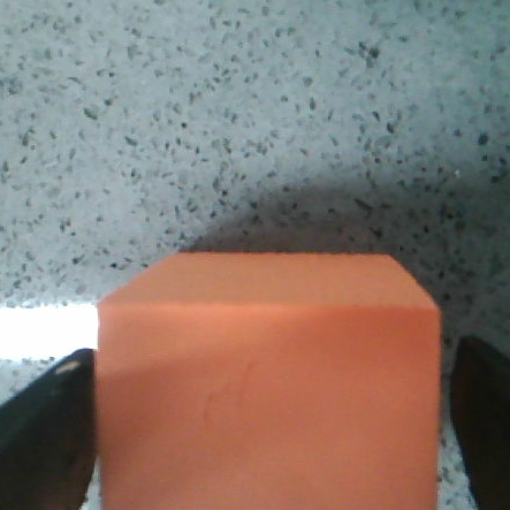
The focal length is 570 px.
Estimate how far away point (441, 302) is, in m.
0.156
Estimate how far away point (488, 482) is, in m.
0.099
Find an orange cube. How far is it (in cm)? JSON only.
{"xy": [269, 381], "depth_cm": 9.8}
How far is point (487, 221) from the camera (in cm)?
15.4
